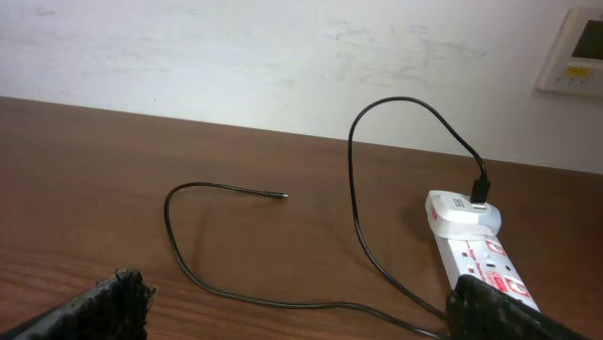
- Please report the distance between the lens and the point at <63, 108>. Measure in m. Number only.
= 0.638
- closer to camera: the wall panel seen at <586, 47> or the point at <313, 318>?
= point at <313, 318>
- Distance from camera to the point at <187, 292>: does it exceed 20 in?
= No
